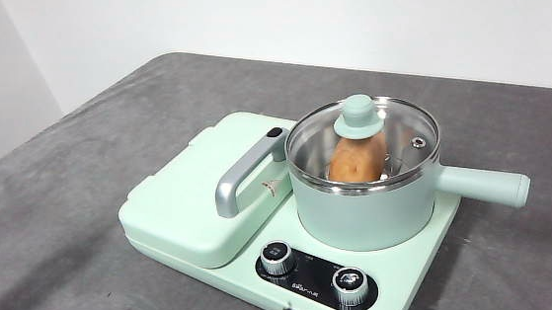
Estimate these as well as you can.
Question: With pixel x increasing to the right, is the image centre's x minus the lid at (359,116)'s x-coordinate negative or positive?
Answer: negative

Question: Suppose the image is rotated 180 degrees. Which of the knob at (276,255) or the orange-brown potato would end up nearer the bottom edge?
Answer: the orange-brown potato

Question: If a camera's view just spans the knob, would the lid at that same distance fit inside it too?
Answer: no

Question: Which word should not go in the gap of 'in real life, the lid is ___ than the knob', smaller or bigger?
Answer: smaller

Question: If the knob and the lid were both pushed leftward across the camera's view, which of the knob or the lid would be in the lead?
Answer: the knob

